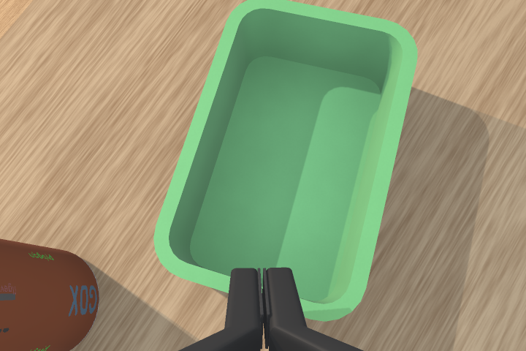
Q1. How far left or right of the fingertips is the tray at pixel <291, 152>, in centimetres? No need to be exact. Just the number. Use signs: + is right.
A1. +2

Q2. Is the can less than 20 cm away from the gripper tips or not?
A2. yes

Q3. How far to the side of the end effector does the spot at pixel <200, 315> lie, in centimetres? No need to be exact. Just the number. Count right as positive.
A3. -3

